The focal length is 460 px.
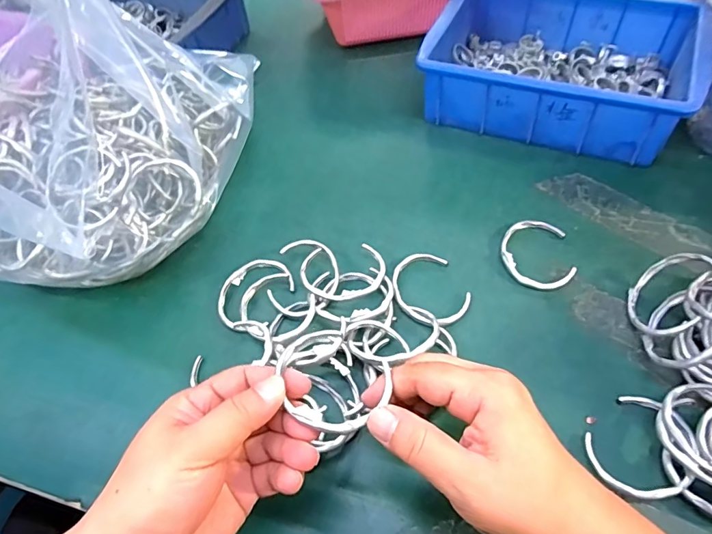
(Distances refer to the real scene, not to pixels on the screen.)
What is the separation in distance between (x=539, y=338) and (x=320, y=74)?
0.407 meters

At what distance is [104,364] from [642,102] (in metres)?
0.484

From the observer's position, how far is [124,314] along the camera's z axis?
1.259 feet

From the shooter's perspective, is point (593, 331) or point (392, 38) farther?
point (392, 38)

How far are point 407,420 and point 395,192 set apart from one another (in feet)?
0.861

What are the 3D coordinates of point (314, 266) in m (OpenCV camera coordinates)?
(-0.035, 0.000, 0.388)

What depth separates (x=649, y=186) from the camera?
41.1 cm

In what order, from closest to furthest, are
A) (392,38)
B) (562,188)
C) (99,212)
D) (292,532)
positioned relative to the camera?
(292,532) → (99,212) → (562,188) → (392,38)

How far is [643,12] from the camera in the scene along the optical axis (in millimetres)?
461

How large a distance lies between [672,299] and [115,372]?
42.1 centimetres

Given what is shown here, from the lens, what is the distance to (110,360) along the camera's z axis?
36.0 cm

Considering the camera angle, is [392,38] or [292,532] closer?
[292,532]

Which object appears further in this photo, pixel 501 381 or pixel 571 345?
pixel 571 345

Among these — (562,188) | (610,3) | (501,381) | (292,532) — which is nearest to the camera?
(501,381)

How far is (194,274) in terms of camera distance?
40.0 centimetres

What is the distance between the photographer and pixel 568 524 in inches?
7.85

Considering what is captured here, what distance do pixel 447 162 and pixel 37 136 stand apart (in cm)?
37.0

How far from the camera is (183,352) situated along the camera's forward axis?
35.9 centimetres

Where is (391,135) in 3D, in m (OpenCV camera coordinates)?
(0.038, -0.140, 0.486)

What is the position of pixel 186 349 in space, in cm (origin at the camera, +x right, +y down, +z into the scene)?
(-13.3, 6.5, 35.9)

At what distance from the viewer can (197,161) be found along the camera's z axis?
44.2cm

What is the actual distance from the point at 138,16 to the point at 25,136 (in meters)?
0.326

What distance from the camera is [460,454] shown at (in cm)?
20.8
